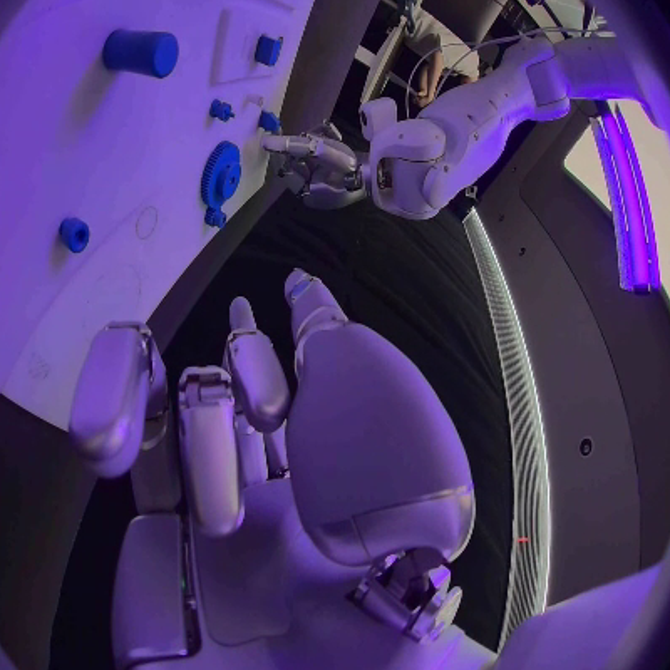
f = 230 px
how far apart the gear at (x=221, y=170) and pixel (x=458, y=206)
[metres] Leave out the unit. 2.924
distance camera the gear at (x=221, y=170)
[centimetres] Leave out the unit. 18.5
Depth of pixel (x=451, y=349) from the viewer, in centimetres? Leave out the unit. 112.2
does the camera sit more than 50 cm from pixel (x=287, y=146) no
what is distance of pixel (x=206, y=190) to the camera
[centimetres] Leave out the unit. 18.2
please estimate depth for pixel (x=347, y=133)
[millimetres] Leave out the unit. 1912
